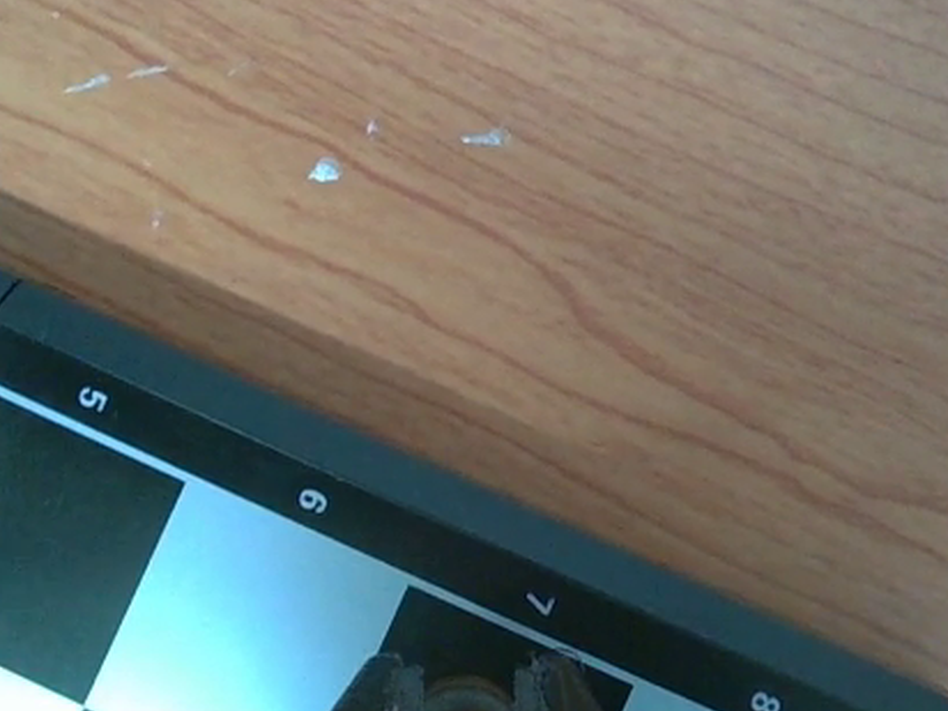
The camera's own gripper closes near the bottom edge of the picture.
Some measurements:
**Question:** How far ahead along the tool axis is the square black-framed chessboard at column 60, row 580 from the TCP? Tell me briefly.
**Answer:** About 21 mm along the axis.

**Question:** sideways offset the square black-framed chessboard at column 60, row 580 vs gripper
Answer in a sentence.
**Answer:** It's 53 mm left.

